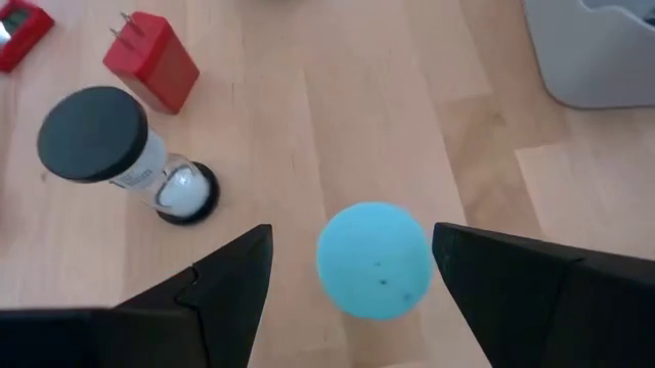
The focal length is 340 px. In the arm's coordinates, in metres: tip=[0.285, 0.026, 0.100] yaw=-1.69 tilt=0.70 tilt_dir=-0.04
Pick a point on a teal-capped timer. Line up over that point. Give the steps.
Teal-capped timer: pixel (376, 264)
Spot straight below the gripper: (358, 249)
Gap right in the image: about 0.007 m
Gap up in the image: about -0.005 m
Image right, in the arm's axes = (cos(yaw), sin(yaw)) = (cos(-1.69), sin(-1.69)) = (-0.119, -0.993)
Image up, in the arm's axes = (-sin(yaw), cos(yaw)) = (0.993, -0.119)
Move = gap right * image right + gap up * image up = 0.007 * (-0.119, -0.993) + (-0.005) * (0.993, -0.119) = (-0.006, -0.006) m
New position = tip + move = (0.285, 0.026) + (-0.006, -0.006) = (0.279, 0.020) m
Length of the move = sqrt((-0.006)^2 + (-0.006)^2) = 0.008 m
Lined up before the move (within 0.02 m)? 0.008 < 0.02, so yes
